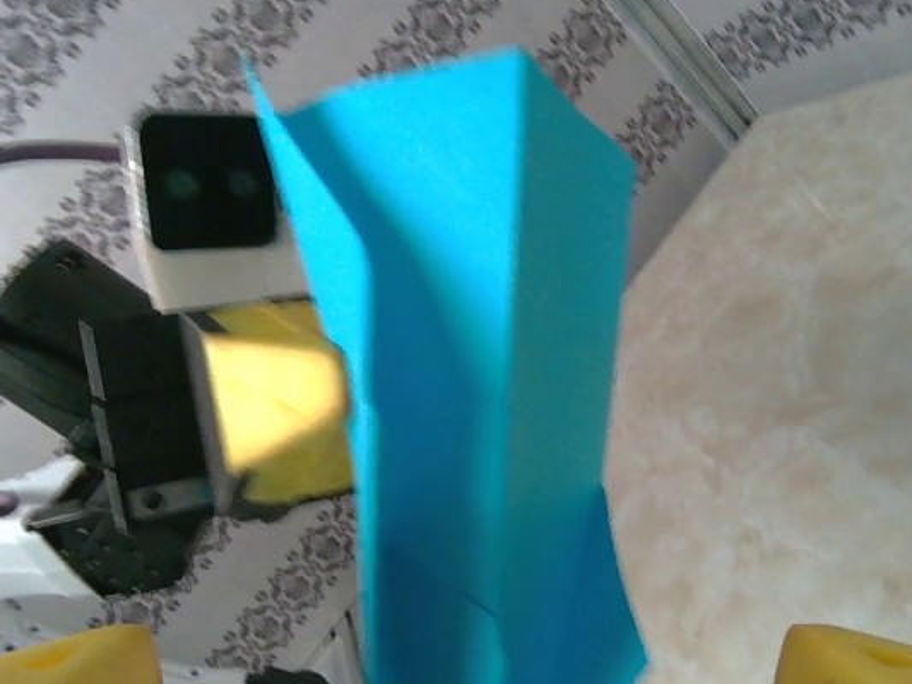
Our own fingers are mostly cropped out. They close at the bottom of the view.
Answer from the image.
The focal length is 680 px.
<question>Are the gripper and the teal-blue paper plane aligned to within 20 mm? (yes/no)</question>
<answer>no</answer>
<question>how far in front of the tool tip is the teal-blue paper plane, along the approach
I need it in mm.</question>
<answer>58</answer>
